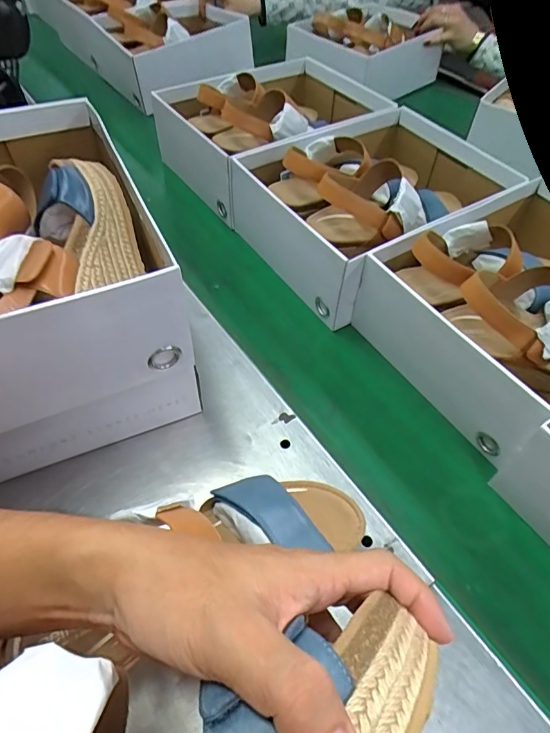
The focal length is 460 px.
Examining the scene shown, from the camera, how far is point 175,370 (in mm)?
369

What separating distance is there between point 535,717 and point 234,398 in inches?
13.77

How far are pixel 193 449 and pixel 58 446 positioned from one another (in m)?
0.120

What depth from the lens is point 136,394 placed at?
1.236 ft

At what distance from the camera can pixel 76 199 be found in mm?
367

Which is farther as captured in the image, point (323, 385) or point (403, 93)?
point (403, 93)

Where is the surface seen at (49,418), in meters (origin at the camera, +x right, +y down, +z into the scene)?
(-0.171, 0.039, 0.350)

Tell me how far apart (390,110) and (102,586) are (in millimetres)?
721

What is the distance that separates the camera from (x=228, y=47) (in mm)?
884

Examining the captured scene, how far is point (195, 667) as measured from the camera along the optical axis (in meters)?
0.154

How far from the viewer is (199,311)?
547 millimetres

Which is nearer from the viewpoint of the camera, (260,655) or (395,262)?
(260,655)

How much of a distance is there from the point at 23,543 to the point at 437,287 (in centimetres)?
44.5

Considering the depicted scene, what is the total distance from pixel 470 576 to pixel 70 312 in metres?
0.377

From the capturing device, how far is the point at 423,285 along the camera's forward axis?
49.4 centimetres

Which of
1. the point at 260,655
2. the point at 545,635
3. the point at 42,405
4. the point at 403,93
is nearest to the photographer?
the point at 260,655

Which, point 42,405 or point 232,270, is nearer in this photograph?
point 42,405

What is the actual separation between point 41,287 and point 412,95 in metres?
1.004

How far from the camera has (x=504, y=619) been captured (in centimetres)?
37.4

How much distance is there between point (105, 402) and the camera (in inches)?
14.35

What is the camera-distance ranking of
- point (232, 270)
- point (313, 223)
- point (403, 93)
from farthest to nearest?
point (403, 93), point (232, 270), point (313, 223)

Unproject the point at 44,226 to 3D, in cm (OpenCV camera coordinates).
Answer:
(-19.1, -11.6, 38.3)

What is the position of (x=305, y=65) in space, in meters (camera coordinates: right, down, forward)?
(0.053, -0.526, 0.806)
